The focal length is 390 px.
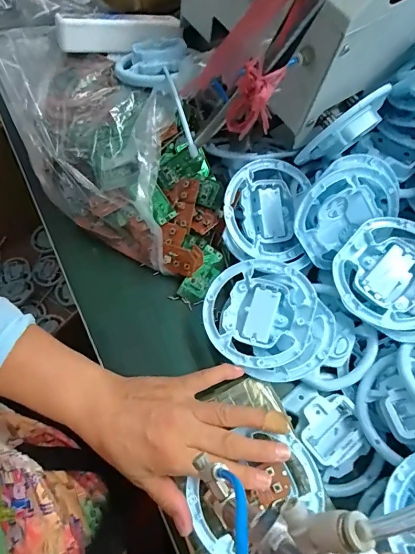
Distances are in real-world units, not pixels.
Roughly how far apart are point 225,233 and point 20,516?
0.295 metres

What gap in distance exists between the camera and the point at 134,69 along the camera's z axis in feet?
1.365

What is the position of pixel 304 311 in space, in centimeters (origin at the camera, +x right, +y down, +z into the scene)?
(8.8, 3.1, 37.5)

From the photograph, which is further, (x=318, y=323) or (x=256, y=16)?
(x=318, y=323)

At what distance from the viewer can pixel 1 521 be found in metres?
0.219

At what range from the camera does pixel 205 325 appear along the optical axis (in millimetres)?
383

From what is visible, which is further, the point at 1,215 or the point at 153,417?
the point at 1,215

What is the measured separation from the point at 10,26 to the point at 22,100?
9.0cm

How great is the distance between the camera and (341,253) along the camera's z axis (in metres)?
0.388

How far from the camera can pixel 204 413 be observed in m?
0.324

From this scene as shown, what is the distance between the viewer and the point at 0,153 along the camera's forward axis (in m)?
0.740

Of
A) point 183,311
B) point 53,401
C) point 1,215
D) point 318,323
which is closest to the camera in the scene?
point 53,401

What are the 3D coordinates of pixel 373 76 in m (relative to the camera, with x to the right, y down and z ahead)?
(0.157, -0.193, 0.386)

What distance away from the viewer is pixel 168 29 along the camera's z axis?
1.524 feet

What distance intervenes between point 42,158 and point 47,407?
0.262 m

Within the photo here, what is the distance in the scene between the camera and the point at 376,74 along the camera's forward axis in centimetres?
38.8

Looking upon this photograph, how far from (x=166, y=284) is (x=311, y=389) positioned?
0.179 metres

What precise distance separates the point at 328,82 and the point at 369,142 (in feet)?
0.386

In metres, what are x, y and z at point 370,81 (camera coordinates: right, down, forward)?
(0.156, -0.190, 0.391)

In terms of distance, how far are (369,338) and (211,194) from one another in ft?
0.696

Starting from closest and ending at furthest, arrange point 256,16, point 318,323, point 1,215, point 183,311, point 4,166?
point 256,16, point 318,323, point 183,311, point 4,166, point 1,215

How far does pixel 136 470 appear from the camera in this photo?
304 millimetres

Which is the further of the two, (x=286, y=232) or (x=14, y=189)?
(x=14, y=189)
